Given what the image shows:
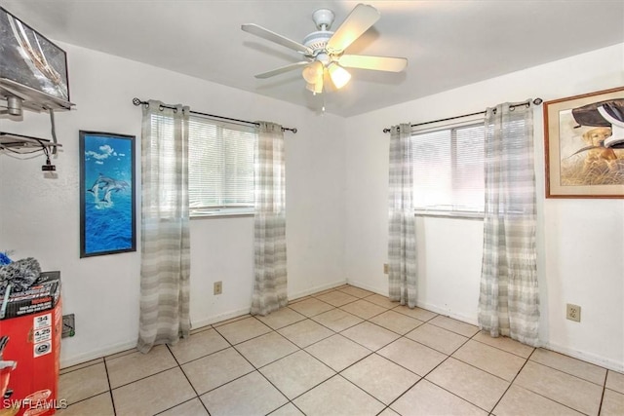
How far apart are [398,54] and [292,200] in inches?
73.2

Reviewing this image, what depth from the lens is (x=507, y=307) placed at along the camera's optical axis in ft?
8.22

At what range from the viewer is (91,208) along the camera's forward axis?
216 centimetres

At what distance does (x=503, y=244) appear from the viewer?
252cm

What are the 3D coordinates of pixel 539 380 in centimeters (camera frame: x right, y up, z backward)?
(154, -117, -196)

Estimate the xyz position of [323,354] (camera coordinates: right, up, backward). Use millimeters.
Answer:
(89, -1159, -2299)

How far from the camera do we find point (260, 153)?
9.86 ft

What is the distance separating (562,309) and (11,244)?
4.04m

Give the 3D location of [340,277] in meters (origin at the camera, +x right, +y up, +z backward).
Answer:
(0.40, -0.95, -4.00)

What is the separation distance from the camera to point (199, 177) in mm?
2744

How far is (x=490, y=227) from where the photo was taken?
2.54 m

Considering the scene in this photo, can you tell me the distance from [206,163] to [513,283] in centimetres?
293

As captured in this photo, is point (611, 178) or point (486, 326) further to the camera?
point (486, 326)

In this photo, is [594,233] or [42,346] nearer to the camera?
[42,346]

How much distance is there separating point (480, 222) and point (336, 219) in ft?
5.67

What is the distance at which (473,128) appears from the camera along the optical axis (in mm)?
2814

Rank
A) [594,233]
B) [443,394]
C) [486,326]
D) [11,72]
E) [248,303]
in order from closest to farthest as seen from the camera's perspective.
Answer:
[11,72]
[443,394]
[594,233]
[486,326]
[248,303]

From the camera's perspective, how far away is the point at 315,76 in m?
1.75

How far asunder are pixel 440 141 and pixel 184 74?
8.44 ft

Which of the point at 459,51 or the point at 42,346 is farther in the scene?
the point at 459,51

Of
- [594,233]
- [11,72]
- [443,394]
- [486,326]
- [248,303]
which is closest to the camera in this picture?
[11,72]

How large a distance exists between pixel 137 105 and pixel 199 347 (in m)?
2.04

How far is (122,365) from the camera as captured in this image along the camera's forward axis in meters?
2.12
